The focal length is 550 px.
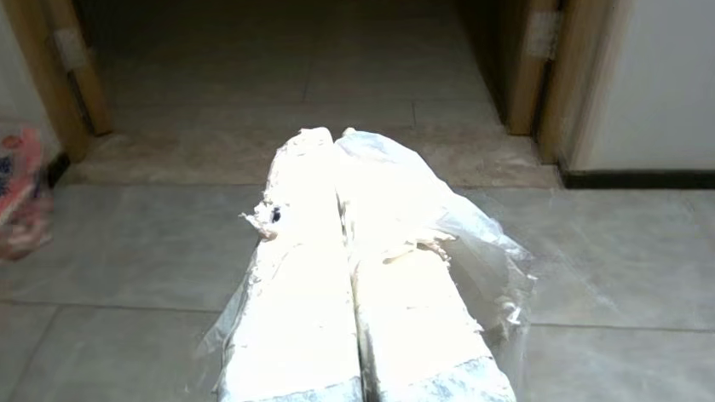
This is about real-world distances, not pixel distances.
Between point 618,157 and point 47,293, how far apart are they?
1164 mm

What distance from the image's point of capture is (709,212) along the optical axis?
116.3 centimetres

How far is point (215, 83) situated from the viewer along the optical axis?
163.9 cm

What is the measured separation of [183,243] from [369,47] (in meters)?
0.994

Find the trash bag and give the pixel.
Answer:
(494,257)

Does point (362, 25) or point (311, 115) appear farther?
point (362, 25)

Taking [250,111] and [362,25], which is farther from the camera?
[362,25]

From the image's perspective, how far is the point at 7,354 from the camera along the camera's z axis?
89.6cm

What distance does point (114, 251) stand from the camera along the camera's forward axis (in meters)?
1.087

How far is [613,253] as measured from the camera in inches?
42.55

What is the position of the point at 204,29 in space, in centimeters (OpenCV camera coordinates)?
(-57.0, -63.8, 196.8)

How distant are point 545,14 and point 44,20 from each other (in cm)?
109.7

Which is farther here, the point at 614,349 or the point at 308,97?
the point at 308,97

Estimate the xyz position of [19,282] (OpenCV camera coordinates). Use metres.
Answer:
(-0.671, 0.163, 1.017)

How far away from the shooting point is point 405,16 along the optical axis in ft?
6.558

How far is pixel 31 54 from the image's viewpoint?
3.735ft

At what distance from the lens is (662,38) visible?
1.014 m

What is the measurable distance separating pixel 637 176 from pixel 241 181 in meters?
0.840
